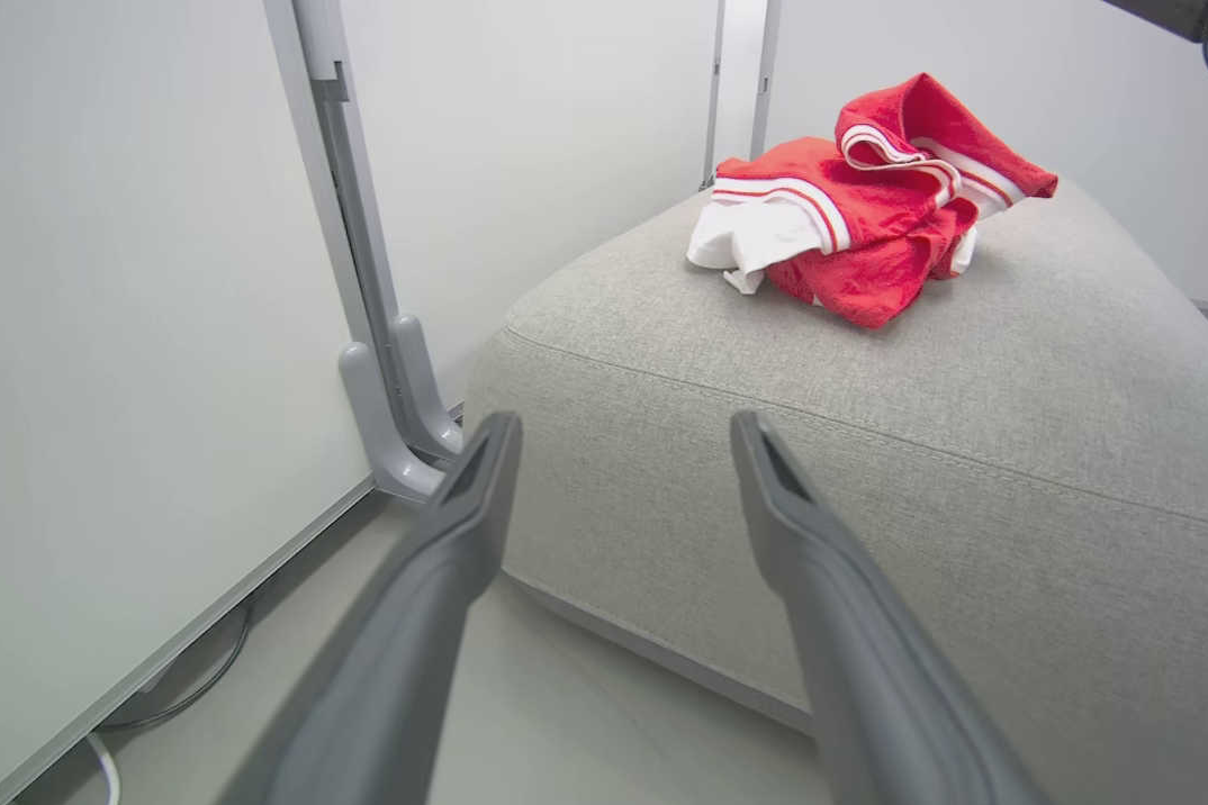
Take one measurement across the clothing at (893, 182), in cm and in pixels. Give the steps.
Actual size ≈ 20.3 cm
Edges: (735, 289), (982, 124)
Size in pixels = √((982 − 735)² + (289 − 124)²) = 297 px
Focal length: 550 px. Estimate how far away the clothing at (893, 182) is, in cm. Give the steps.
Depth = focal length × actual size / size in pixels = 550 × 20.3 / 297 = 37.6 cm
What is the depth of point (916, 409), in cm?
30.2
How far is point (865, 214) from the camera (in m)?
0.342
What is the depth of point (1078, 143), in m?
1.101
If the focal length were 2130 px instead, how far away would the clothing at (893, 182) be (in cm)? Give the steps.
Depth = focal length × actual size / size in pixels = 2130 × 20.3 / 297 = 145.6 cm
